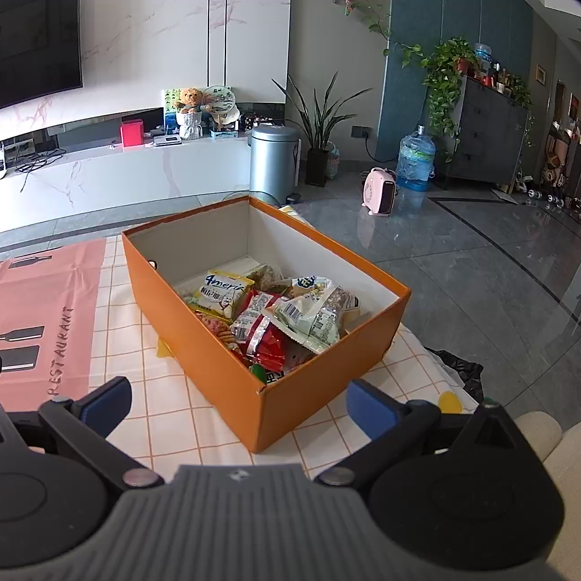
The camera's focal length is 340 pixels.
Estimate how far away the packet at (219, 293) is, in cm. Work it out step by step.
Real span: about 5.8 cm
Opposite edges: (203, 284), (239, 304)
Apparent span = sqrt((239 - 203)^2 + (304 - 284)^2) = 41 px
Distance from the camera = focal length * real span / apparent span = 340 * 5.8 / 41 = 48.1 cm
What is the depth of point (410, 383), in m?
0.370
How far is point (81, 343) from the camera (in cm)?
41.1
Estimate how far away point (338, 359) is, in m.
0.291
